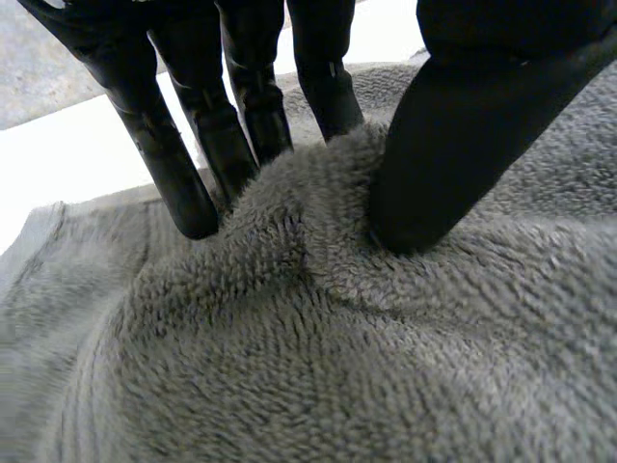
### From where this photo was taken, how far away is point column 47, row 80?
roughly 493 millimetres

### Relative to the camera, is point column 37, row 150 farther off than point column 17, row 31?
no

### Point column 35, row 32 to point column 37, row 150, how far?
roughly 188 millimetres

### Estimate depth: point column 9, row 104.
roughly 480 millimetres

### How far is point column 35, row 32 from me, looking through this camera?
roughly 468 millimetres

